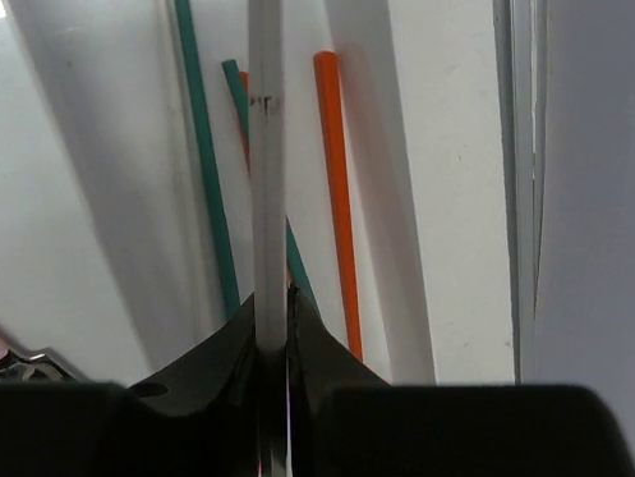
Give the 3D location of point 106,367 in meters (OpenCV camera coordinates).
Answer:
(-0.079, 0.049, 0.185)

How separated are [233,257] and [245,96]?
0.059m

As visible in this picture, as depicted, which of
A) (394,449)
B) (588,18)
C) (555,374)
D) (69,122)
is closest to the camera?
(394,449)

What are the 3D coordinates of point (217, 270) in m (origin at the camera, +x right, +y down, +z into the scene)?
(-0.038, 0.012, 0.189)

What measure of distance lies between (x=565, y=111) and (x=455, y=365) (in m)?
0.140

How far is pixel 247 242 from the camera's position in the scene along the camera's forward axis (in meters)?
0.189

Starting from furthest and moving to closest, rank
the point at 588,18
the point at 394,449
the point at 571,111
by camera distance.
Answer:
the point at 571,111, the point at 588,18, the point at 394,449

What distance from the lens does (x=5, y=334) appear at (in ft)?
0.541

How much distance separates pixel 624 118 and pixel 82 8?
22.3 centimetres

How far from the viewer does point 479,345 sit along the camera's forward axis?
0.877 feet

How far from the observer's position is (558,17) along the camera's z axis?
235 millimetres

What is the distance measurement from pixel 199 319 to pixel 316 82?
0.099 meters

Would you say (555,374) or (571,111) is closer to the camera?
(571,111)

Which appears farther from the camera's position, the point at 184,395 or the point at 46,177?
the point at 46,177

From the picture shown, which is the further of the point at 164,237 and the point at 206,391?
the point at 164,237

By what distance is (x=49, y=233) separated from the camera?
0.160 m

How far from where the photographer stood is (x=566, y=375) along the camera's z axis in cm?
32.8

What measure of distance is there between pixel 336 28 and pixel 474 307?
15.3 centimetres

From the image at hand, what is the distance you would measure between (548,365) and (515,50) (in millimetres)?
214

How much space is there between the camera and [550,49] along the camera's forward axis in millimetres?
245

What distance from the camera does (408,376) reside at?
0.248 metres

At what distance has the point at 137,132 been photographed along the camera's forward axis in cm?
16.0

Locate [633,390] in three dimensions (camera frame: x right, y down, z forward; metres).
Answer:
(0.177, 0.085, 0.283)
